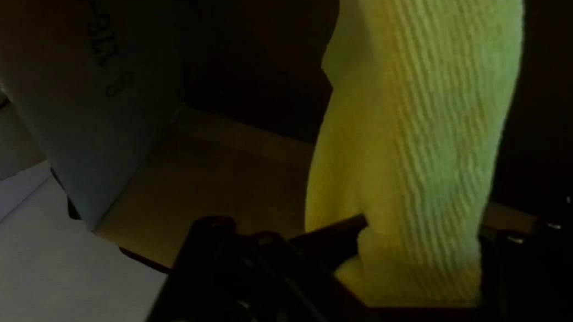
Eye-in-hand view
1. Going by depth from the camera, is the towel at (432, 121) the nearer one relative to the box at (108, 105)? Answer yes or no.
Yes.
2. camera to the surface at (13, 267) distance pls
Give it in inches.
73.1
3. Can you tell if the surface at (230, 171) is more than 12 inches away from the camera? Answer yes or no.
Yes.
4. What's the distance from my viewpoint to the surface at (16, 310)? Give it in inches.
68.6
